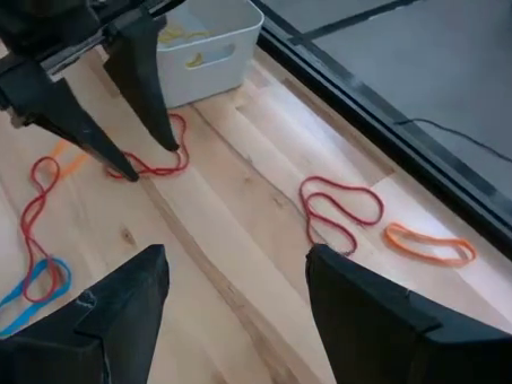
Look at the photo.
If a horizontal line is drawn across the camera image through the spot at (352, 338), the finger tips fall above it.
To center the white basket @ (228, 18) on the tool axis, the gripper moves 1.4 cm right and 10.5 cm up.
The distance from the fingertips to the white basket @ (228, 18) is 40.5 cm.
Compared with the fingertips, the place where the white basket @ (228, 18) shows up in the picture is higher.
